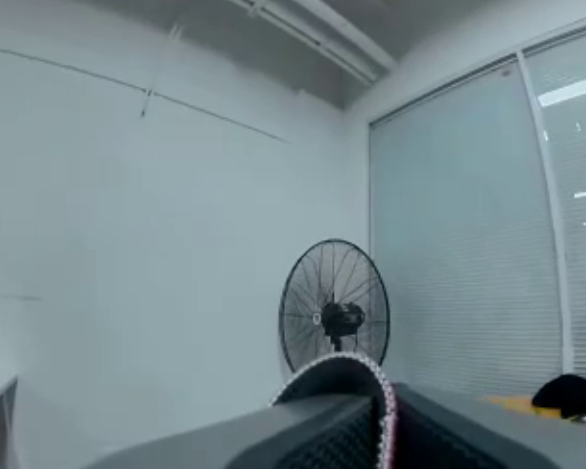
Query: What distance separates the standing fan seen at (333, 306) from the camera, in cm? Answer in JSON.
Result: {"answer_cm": 132.2}
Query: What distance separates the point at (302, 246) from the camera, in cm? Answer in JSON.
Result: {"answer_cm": 169.6}
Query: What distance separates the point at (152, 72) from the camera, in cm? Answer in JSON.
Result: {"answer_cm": 143.8}
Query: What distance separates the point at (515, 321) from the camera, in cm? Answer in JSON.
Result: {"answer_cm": 90.2}
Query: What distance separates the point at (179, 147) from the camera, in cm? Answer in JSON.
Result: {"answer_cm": 146.0}
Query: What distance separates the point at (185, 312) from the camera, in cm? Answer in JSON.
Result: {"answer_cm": 132.6}
